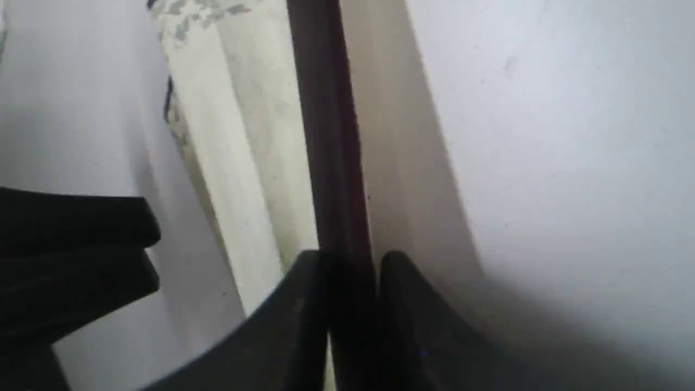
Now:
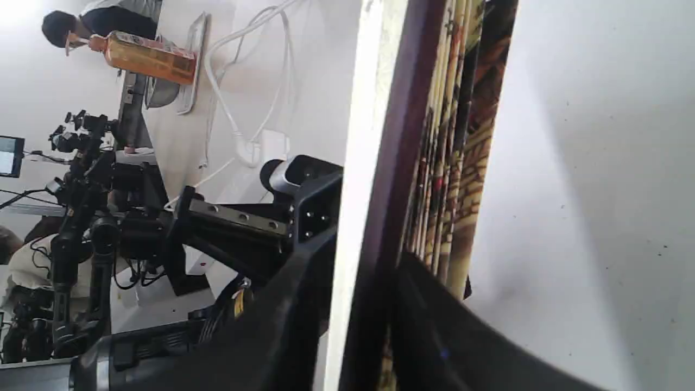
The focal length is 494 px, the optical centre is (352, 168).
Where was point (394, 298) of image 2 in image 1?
on the gripper
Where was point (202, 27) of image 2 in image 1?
out of view
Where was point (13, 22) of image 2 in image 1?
out of view
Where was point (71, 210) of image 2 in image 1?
out of view
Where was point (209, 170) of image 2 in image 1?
out of view
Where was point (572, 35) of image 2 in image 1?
out of view
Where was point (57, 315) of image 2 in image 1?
out of view
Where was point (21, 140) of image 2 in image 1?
out of view
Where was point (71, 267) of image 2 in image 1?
out of view
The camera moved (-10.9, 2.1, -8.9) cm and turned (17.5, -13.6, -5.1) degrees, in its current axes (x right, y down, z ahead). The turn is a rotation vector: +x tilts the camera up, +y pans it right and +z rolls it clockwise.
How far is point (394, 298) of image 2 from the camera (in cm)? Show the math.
Match in image 1: it moves with the camera, so can't triangulate
Estimated depth ≈ 9.9 cm
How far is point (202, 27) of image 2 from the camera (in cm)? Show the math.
Match in image 1: out of view, so can't triangulate
Estimated depth ≈ 127.2 cm
